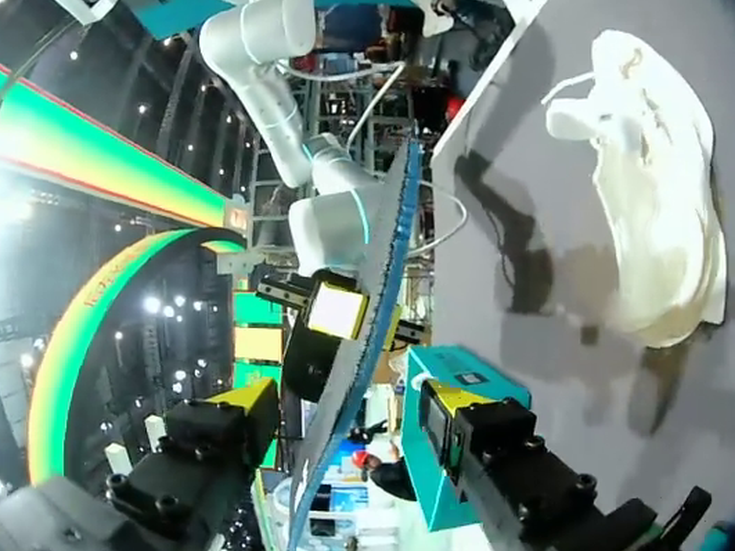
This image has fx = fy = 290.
(1) I'm trying to tell which is farther from the camera, the spot at (x=247, y=129) or the spot at (x=321, y=86).
Solution: the spot at (x=247, y=129)
(2) So how far away from us is the spot at (x=175, y=292) in this picture? I need it in meters. No need to be exact.
Solution: 5.2 metres
(3) Estimate the distance from the camera to the spot at (x=166, y=265). I need it in meters. No need to be exact.
Solution: 4.6 metres
(4) Between the spot at (x=166, y=265) and the spot at (x=175, y=292), what's the distance? I need it in meters. No need to be exact.
Solution: 0.9 metres
(5) Is the spot at (x=536, y=125) less than 0.6 metres out from the lens? Return a boolean.
Solution: true
(6) Can you tell me which is farther away, the spot at (x=570, y=364) or the spot at (x=240, y=231)?
Solution: the spot at (x=240, y=231)
(7) How far apart, point to point, are the spot at (x=321, y=86) and the spot at (x=536, y=125)? I need it in meters. No need to be exact.
Solution: 2.6 metres
